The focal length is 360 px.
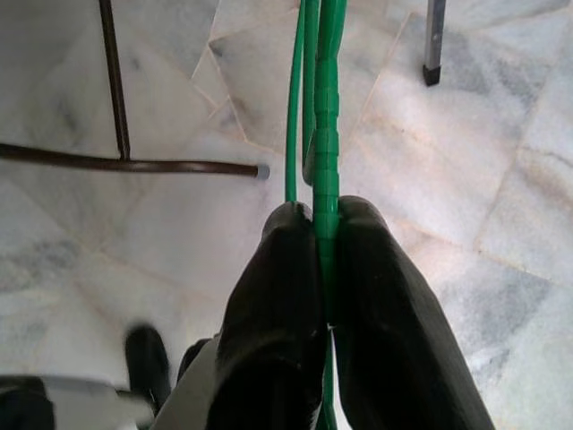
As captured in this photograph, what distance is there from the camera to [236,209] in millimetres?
622

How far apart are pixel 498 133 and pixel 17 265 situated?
0.864 m

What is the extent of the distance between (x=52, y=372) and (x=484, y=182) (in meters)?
0.811

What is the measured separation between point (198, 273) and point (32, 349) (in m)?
0.330

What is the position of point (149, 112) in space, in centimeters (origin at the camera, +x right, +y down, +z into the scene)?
(-24.8, -17.7, 64.9)

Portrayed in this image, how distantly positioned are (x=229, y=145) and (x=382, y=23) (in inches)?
13.19

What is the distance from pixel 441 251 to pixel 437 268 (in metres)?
0.029

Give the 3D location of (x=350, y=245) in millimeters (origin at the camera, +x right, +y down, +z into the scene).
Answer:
(12, 6, 69)

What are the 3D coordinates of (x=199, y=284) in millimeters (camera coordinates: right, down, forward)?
(-150, 124, 617)

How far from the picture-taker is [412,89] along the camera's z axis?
610mm

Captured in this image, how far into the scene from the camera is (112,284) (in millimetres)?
630

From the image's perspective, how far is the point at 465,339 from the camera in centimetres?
59.1

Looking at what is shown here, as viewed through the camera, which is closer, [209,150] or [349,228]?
[349,228]

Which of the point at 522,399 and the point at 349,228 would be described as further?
the point at 522,399

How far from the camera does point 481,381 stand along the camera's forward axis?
590mm

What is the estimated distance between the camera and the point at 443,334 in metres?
0.059

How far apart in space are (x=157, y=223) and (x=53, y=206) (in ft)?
0.656

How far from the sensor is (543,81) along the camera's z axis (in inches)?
23.32

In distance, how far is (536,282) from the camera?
58.2 cm

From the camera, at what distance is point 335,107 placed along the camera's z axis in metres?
0.085

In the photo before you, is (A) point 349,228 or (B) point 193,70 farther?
(B) point 193,70
